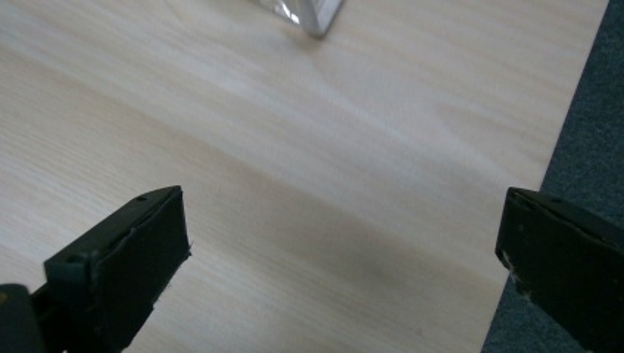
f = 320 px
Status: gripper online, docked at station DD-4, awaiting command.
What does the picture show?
Two black gripper fingers are over a pale wood-grain surface, with part of a shiny silvery object at the top edge and a dark, speckled surface along the right.
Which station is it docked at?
Station DD-4
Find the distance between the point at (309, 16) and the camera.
~15.2 centimetres.
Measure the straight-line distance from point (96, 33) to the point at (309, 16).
~11.0 centimetres.
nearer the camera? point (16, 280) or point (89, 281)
Point (89, 281).
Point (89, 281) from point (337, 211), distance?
~10.4 centimetres.
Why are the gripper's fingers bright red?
They aren't red; the gripper's fingers are black.
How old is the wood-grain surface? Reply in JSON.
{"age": null, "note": "can't tell from the photo"}
